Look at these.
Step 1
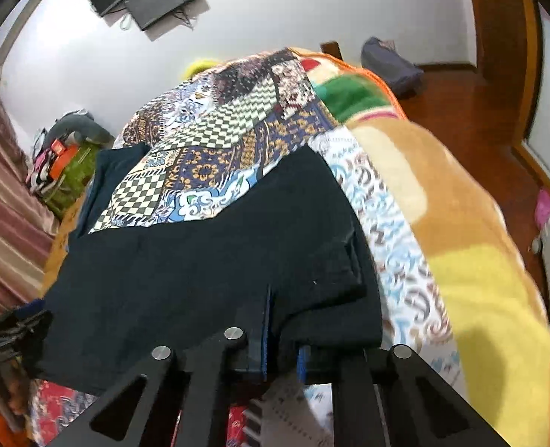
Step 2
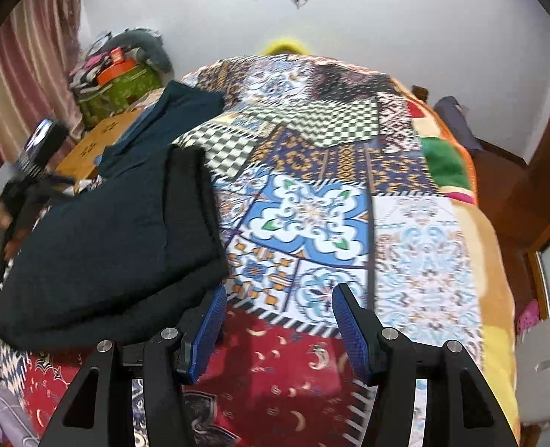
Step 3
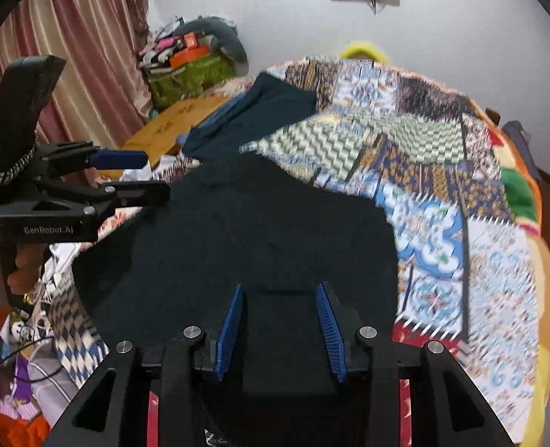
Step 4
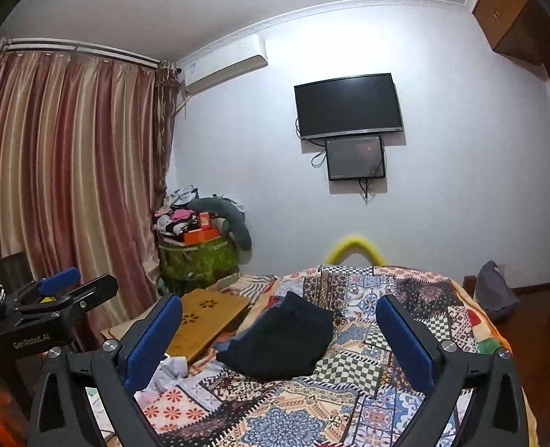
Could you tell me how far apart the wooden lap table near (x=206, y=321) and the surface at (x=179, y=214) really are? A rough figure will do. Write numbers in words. forty-four inches
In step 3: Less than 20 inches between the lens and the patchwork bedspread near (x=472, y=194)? yes
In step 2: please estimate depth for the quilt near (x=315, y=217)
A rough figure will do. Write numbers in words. ten inches
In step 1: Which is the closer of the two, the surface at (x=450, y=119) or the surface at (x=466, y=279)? the surface at (x=466, y=279)
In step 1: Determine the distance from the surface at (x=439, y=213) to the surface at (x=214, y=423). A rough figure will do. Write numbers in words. seven inches
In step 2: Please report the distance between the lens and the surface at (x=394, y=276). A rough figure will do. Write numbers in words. seven inches
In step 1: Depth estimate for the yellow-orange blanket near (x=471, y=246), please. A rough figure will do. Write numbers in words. four inches
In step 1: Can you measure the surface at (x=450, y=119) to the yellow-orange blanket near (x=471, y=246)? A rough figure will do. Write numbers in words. fifty-one inches
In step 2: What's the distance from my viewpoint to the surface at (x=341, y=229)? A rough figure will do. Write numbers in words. nine inches
